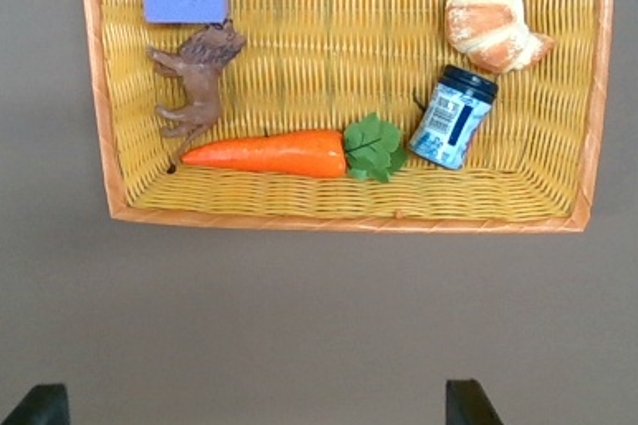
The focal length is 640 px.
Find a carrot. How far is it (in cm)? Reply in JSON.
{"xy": [311, 154], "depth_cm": 53.5}
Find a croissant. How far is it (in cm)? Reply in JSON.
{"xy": [488, 30], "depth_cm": 49.3}
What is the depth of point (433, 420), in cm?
62.8
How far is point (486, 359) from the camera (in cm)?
61.0
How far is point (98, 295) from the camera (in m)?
0.607
